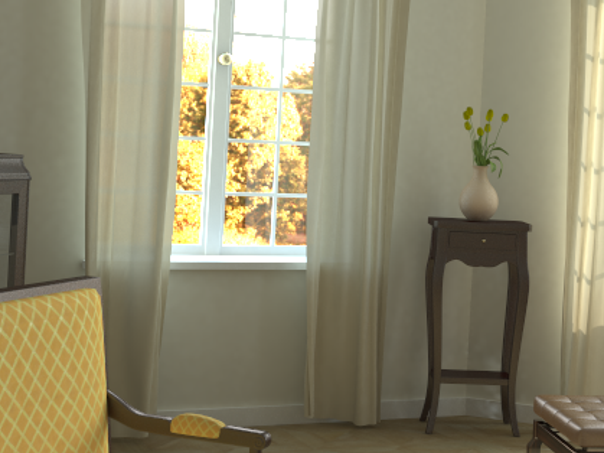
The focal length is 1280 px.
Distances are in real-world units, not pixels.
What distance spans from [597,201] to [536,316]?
79cm

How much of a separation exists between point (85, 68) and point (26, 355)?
299 cm

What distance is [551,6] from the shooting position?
6944 mm

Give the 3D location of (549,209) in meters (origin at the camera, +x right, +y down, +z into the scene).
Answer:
(1.37, -0.09, 7.01)

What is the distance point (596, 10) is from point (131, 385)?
307cm

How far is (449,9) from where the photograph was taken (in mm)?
7018

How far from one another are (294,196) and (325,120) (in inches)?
25.2

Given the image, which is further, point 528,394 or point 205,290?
point 528,394

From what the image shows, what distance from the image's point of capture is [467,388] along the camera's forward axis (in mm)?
7250

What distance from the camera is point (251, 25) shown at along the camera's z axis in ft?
22.8

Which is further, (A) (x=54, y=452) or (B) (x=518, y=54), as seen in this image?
(B) (x=518, y=54)

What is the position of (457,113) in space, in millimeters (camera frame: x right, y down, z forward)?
(871, -633, 7091)

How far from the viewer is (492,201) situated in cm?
674

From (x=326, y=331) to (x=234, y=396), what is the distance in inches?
22.9

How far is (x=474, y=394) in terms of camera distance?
7.24m

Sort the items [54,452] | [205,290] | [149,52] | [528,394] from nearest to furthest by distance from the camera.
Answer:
[54,452]
[149,52]
[205,290]
[528,394]

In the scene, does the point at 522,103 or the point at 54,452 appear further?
the point at 522,103

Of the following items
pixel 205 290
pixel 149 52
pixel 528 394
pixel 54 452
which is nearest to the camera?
pixel 54 452

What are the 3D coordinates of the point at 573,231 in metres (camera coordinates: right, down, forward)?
(1.46, 0.03, 6.84)

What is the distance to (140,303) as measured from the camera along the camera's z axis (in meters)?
6.27

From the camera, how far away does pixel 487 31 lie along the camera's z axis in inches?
280

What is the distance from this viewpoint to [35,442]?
343cm

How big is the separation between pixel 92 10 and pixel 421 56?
187cm
